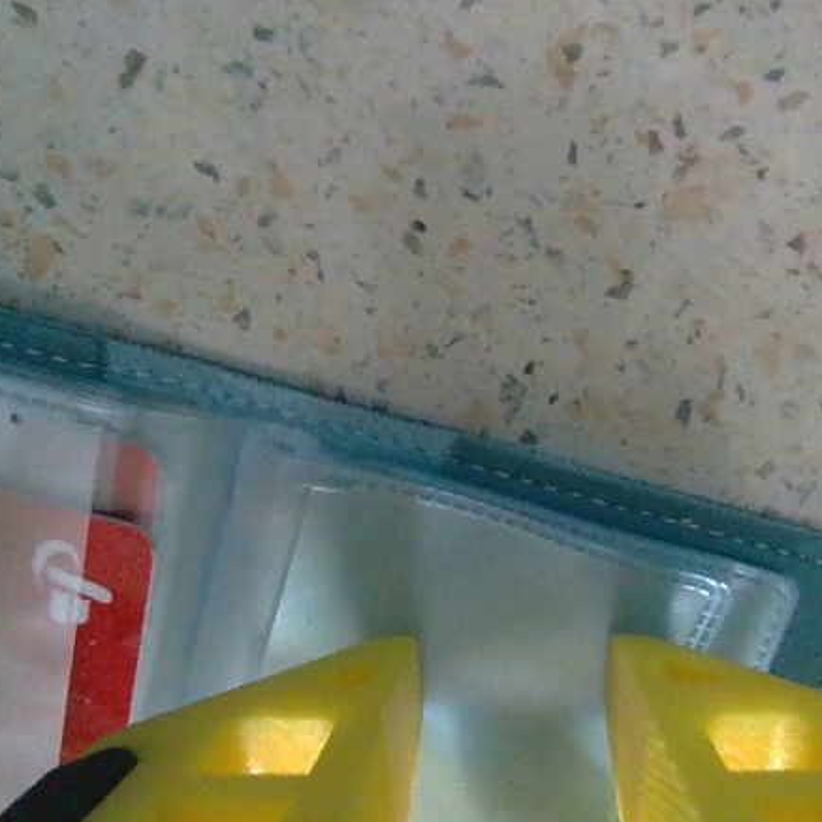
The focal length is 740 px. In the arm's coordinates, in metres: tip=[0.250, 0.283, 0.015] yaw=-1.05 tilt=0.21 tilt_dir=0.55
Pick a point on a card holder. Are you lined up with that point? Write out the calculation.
Card holder: pixel (286, 525)
Spot straight below the gripper: (512, 654)
Error right in the picture ≈ -0.028 m
Error up in the picture ≈ 0.018 m
Picture right, in the arm's axes = (cos(yaw), sin(yaw)) = (cos(-1.05), sin(-1.05)) = (0.498, -0.867)
Picture up, in the arm's axes = (-sin(yaw), cos(yaw)) = (0.867, 0.498)
Move = error right × picture right + error up × picture up = -0.028 × (0.498, -0.867) + 0.018 × (0.867, 0.498) = (0.002, 0.033) m
Target = tip + move = (0.250, 0.283) + (0.002, 0.033) = (0.252, 0.316) m
Length of the move = √(0.002² + 0.033²) = 0.033 m
Lined up (within 0.02 m)? 0.033 ≥ 0.02, so no
